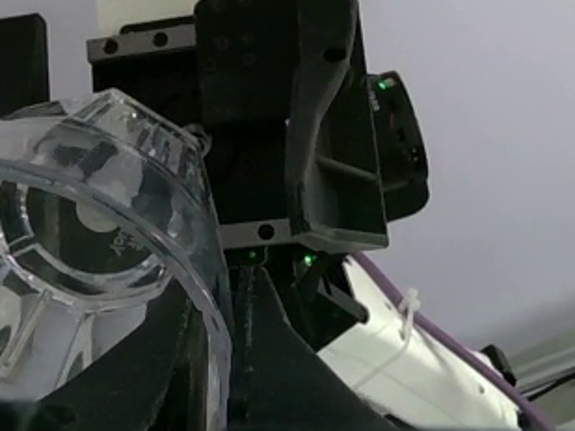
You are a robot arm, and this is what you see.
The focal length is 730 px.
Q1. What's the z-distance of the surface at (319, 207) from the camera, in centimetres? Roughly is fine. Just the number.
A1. 20

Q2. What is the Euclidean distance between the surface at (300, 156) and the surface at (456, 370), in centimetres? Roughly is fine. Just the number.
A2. 32

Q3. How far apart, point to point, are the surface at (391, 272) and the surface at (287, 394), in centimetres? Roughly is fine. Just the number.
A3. 75

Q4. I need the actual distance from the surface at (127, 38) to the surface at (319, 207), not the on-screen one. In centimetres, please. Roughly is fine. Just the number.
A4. 12

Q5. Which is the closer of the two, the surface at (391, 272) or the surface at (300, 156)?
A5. surface at (300, 156)

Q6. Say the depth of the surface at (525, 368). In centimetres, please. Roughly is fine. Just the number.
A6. 86

